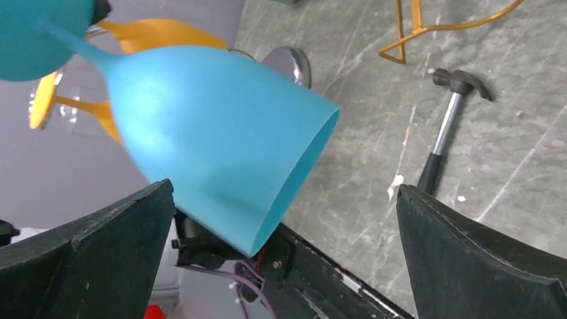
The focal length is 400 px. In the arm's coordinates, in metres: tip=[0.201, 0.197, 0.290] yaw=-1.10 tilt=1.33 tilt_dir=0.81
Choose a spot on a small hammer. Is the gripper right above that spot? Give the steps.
Small hammer: at (460, 81)
Spot straight below the gripper: (283, 189)
Gap right in the image ≈ -0.074 m (measured parallel to the ground, though from here the point appears right of the landing spot)
Gap up in the image ≈ 0.142 m
Image right, in the arm's axes = (cos(yaw), sin(yaw)) = (cos(-1.10), sin(-1.10)) = (0.454, -0.891)
Image up, in the arm's axes = (-sin(yaw), cos(yaw)) = (0.891, 0.454)
Move = gap right · image right + gap up · image up = -0.074 · (0.454, -0.891) + 0.142 · (0.891, 0.454) = (0.093, 0.130) m
New position = tip + move = (0.201, 0.197) + (0.093, 0.130) = (0.294, 0.327) m
Distance to move = √(0.093² + 0.130²) = 0.160 m
Lined up (within 0.02 m)? 0.160 ≥ 0.02, so no
